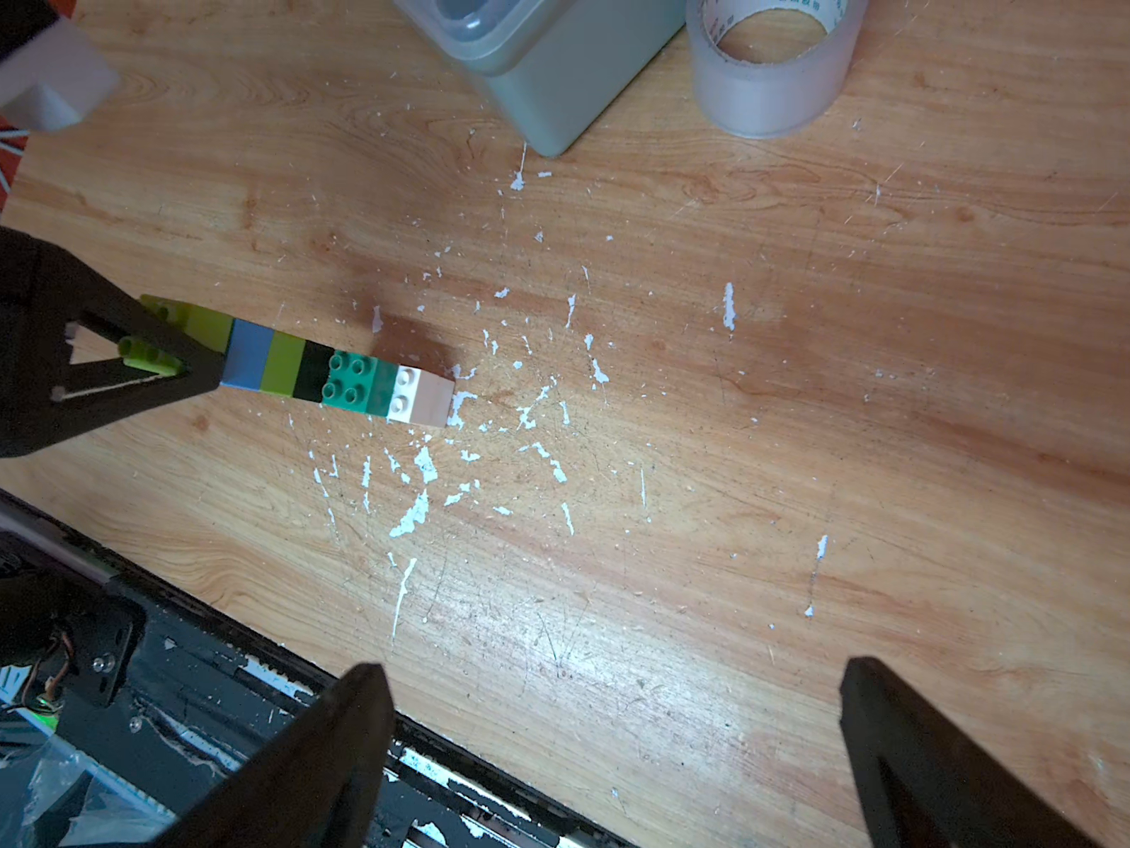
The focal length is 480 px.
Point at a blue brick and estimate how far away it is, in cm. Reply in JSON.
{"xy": [249, 343], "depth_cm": 24.4}
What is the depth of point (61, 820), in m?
0.366
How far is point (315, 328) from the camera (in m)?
0.369
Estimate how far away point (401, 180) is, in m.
0.367
